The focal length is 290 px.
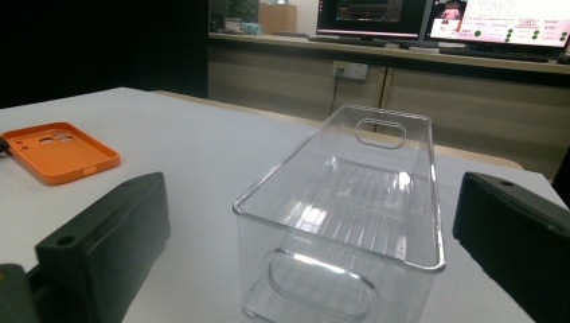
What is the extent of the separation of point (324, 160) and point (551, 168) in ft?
5.043

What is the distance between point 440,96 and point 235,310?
1.479 metres

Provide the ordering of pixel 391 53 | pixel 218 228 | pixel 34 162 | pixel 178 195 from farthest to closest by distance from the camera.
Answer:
pixel 391 53
pixel 34 162
pixel 178 195
pixel 218 228

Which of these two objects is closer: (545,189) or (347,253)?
(347,253)

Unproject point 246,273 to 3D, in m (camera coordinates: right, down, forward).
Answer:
(-0.021, 0.063, 0.162)

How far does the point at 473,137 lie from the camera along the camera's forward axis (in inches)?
54.73

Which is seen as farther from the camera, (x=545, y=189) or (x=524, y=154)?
(x=524, y=154)

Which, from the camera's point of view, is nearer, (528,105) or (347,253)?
(347,253)

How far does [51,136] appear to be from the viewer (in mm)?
390

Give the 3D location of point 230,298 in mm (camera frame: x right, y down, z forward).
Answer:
(-34, 87, 185)

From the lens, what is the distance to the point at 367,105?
4.982ft

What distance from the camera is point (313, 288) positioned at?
148 millimetres

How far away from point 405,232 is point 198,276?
172 mm

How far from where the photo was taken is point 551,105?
122.1 centimetres

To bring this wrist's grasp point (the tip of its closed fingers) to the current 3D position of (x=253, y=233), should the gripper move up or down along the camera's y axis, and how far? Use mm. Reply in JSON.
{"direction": "down", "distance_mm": 30}

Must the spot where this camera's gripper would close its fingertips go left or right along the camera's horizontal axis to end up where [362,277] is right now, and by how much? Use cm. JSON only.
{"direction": "right", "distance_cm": 2.5}

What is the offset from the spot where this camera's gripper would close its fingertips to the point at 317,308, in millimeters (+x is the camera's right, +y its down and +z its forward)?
(9, 71, 40)

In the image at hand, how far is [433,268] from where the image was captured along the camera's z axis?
0.382ft

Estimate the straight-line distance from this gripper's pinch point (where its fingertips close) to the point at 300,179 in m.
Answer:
0.134

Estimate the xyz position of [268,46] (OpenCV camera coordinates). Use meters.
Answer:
(-0.069, -0.489, 1.247)

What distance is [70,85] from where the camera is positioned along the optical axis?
1.175 m

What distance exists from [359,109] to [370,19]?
1.591 meters

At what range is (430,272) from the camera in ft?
0.379

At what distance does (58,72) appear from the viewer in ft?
3.654

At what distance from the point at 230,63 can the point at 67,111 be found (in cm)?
131.1

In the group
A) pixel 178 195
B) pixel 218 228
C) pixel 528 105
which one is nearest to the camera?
pixel 218 228

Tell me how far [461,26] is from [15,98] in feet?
6.419
